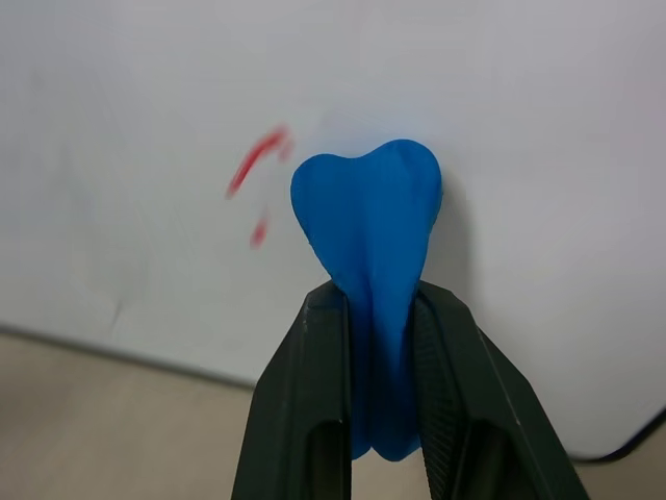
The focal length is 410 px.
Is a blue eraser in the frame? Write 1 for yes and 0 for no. 1
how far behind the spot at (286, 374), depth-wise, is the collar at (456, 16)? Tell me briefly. I don't see any collar in this image.
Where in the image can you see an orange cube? I don't see any orange cube in this image.
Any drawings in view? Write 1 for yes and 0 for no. 1
